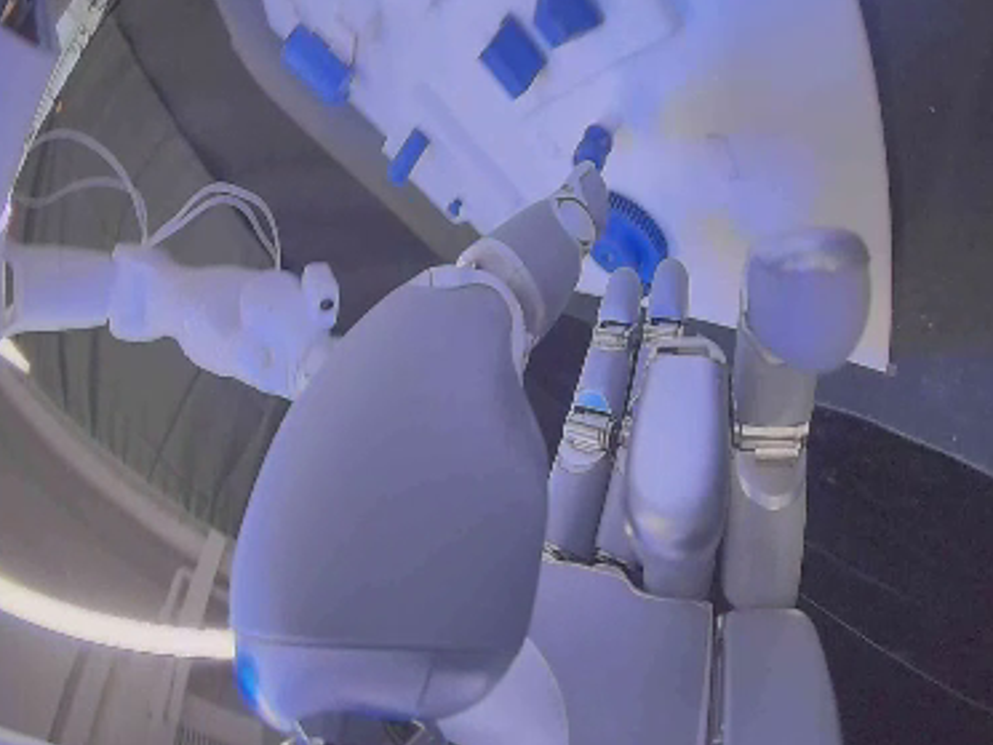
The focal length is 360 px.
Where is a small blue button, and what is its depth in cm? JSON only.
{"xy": [513, 54], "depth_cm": 12.6}
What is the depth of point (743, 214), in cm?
14.2
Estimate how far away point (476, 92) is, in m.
0.191
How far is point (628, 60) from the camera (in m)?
0.117
